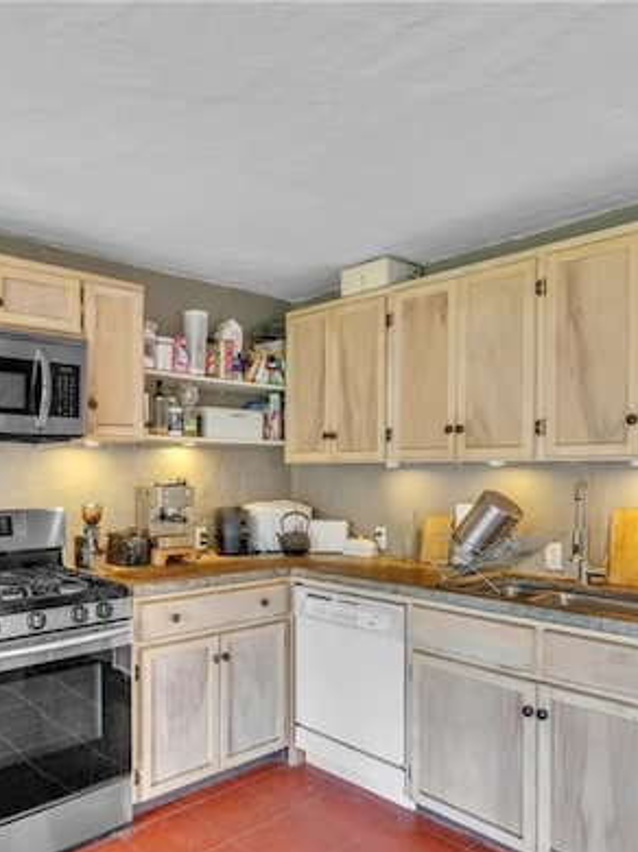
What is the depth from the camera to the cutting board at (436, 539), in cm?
310.5
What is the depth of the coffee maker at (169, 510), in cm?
318.0
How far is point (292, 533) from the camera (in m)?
3.43
